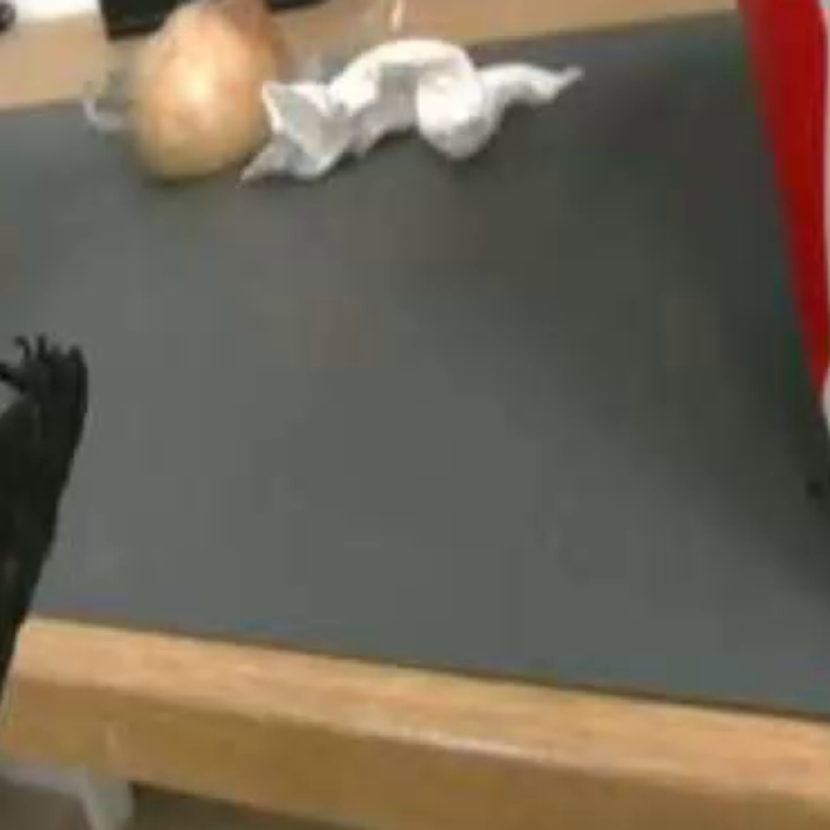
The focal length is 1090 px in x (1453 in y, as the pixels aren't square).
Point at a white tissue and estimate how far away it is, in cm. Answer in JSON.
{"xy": [425, 86], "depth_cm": 48.3}
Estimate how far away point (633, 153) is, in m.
0.430
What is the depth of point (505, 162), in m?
0.457
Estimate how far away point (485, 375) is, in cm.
32.3
